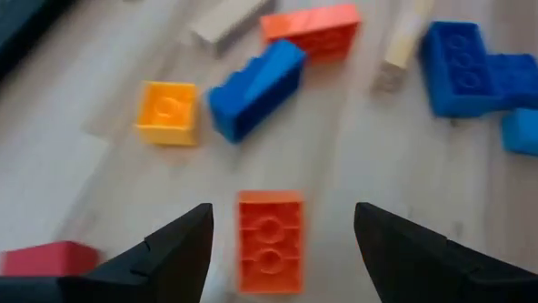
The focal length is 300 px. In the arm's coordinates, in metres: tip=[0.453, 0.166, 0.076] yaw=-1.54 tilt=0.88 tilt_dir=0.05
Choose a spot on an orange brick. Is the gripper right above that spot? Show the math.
Orange brick: at (271, 240)
Going straight down, the gripper lands at: (279, 243)
Error right in the image ~ -0.004 m
Error up in the image ~ 0.001 m
Image right, in the arm's axes = (cos(yaw), sin(yaw)) = (cos(-1.54), sin(-1.54)) = (0.031, -1.000)
Image up, in the arm's axes = (-sin(yaw), cos(yaw)) = (1.000, 0.031)
Move = error right * image right + error up * image up = -0.004 * (0.031, -1.000) + 0.001 * (1.000, 0.031) = (0.001, 0.004) m
Goal = tip + move = (0.453, 0.166) + (0.001, 0.004) = (0.454, 0.170) m
Length of the move = sqrt(0.001**2 + 0.004**2) = 0.004 m
Lined up (within 0.02 m)? 0.004 < 0.02, so yes
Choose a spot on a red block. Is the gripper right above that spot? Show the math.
Red block: at (49, 257)
Going straight down, the gripper lands at: (279, 243)
Error right in the image ~ -0.103 m
Error up in the image ~ -0.009 m
Image right, in the arm's axes = (cos(yaw), sin(yaw)) = (cos(-1.54), sin(-1.54)) = (0.031, -1.000)
Image up, in the arm's axes = (-sin(yaw), cos(yaw)) = (1.000, 0.031)
Move = error right * image right + error up * image up = -0.103 * (0.031, -1.000) + (-0.009) * (1.000, 0.031) = (-0.012, 0.103) m
Goal = tip + move = (0.453, 0.166) + (-0.012, 0.103) = (0.441, 0.269) m
Length of the move = sqrt((-0.012)**2 + 0.103**2) = 0.104 m
Lined up (within 0.02 m)? 0.104 >= 0.02, so no
